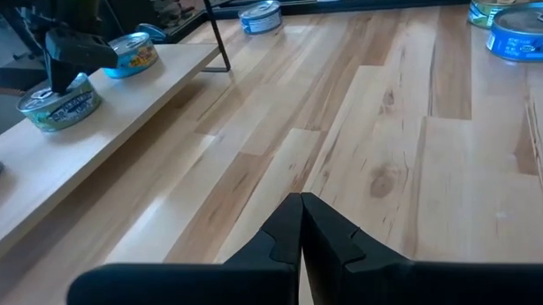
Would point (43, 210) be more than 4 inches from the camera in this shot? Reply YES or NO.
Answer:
YES
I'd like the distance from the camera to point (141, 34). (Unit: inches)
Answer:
It's 17.8 inches away.
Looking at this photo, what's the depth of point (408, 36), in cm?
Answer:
About 42.5 centimeters from the camera.
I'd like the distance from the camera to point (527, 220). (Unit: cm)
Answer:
It's about 19.5 centimeters away.
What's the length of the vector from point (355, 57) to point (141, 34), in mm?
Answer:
About 329 millimeters apart.
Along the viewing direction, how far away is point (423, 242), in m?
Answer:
Looks like 0.201 meters.
